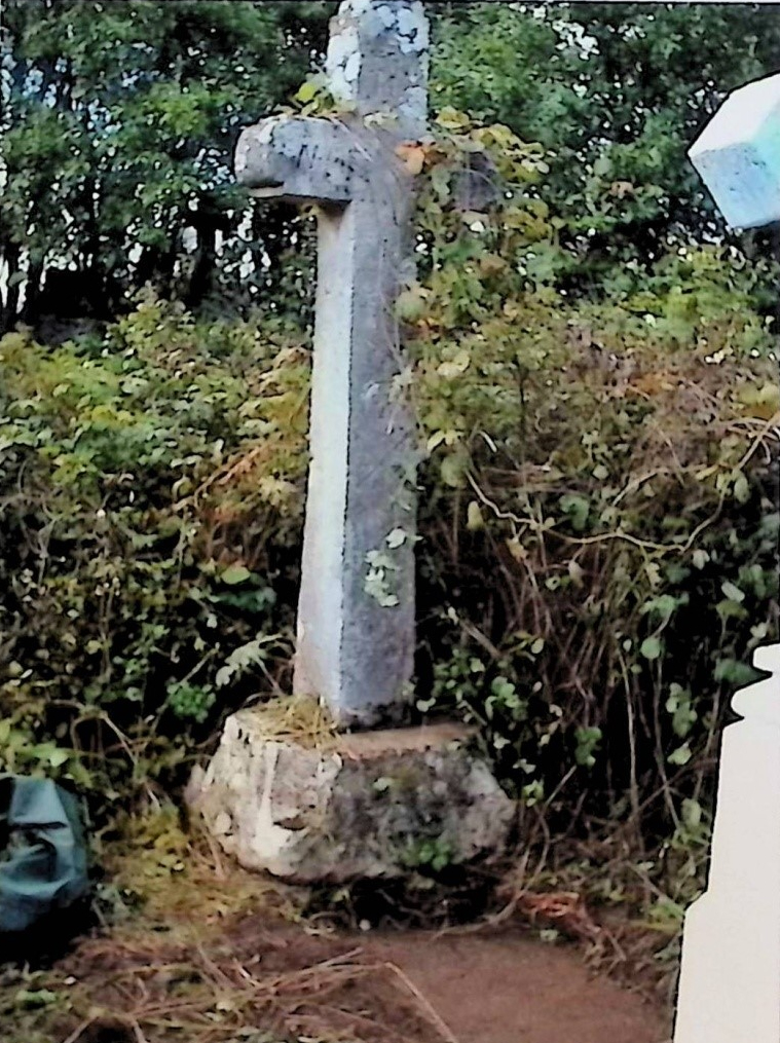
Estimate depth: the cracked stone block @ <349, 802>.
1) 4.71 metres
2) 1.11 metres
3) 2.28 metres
1

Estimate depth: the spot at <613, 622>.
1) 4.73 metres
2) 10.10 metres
1

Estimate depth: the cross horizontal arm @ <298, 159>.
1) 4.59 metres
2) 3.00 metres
1

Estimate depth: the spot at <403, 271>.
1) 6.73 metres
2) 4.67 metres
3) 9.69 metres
2

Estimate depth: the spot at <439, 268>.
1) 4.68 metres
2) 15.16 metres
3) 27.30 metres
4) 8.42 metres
1

